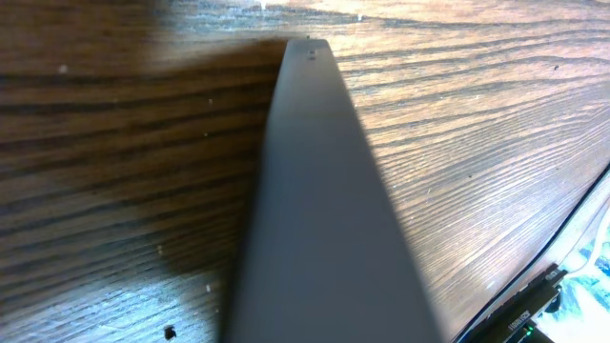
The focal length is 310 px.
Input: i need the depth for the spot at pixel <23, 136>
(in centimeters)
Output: 4.8 cm
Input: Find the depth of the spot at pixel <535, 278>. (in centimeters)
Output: 41.0 cm
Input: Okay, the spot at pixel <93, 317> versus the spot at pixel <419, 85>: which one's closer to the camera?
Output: the spot at pixel <93, 317>
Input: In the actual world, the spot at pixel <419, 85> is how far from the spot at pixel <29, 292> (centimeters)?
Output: 10.8 cm
